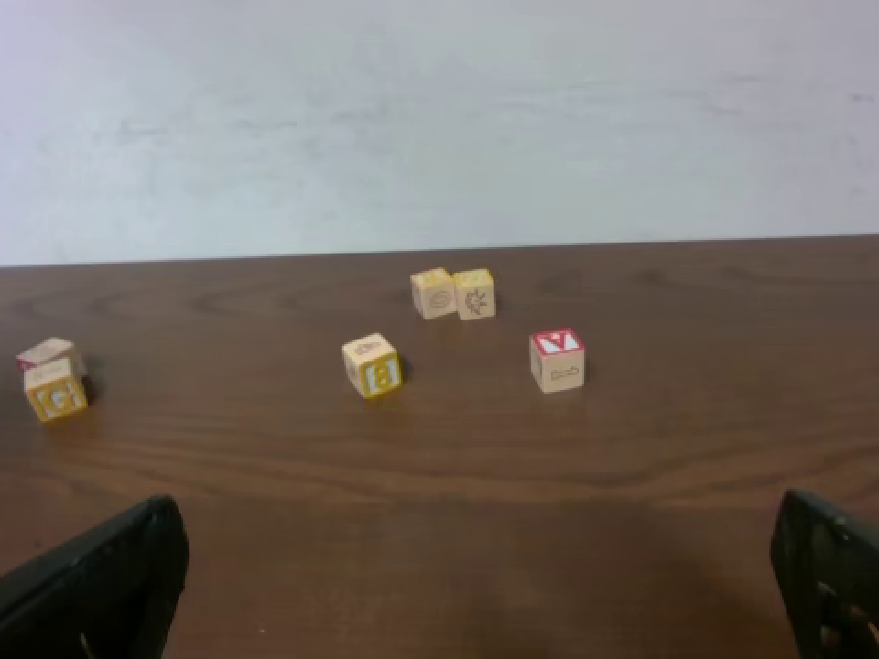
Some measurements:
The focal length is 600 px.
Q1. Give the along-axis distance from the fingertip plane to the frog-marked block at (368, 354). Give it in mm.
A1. Roughly 281 millimetres.

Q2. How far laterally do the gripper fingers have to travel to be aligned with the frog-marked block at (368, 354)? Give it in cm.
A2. That's 6.7 centimetres left.

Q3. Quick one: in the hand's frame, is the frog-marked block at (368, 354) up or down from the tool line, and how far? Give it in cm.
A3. It's 11.0 centimetres down in the gripper's frame.

